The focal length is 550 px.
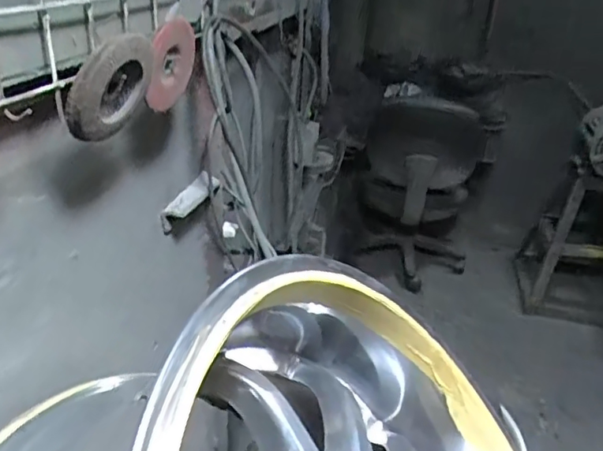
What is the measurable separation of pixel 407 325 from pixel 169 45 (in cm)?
35.0

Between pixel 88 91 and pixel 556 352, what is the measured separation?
180.2cm

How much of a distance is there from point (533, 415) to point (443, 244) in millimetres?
731

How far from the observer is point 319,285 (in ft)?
1.38

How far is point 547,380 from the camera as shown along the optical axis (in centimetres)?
166.8

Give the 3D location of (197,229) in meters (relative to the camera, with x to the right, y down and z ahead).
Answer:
(-0.151, 0.006, 0.802)

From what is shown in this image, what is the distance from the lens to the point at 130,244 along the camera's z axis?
657mm

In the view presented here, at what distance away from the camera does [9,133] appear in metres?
0.44

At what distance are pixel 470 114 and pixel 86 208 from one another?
1448 millimetres

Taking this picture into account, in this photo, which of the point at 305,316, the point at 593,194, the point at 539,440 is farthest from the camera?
the point at 593,194

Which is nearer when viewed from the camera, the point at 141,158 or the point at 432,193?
the point at 141,158

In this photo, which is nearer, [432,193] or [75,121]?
[75,121]

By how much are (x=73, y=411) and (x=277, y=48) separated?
84.2 centimetres

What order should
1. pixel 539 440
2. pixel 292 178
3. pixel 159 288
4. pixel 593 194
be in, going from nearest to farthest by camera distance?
pixel 159 288 → pixel 292 178 → pixel 539 440 → pixel 593 194

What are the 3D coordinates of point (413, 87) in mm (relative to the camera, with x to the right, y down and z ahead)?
(347, -430, 1717)

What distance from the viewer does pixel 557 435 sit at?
4.948 feet

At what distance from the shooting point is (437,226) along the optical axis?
2032 mm

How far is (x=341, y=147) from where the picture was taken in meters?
1.73

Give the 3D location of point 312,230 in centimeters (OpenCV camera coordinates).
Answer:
(3.3, 1.5, 157.8)

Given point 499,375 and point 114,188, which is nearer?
point 114,188

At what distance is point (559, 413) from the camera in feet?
5.16

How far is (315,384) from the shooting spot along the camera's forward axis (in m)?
0.49

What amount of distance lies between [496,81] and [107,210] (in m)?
1.51
